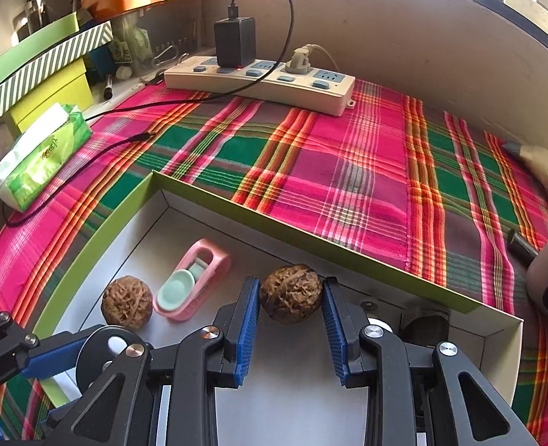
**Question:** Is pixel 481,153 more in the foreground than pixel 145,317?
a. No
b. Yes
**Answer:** a.

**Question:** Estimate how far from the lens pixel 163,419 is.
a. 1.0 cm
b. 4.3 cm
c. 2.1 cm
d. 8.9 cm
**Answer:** d.

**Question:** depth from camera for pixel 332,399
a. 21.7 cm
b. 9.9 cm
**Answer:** b.

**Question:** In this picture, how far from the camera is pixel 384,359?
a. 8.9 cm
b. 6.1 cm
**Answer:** b.

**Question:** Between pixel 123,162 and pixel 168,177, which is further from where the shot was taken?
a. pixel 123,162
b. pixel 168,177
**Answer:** a.

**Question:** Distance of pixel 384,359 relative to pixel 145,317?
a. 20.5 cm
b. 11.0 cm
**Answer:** b.

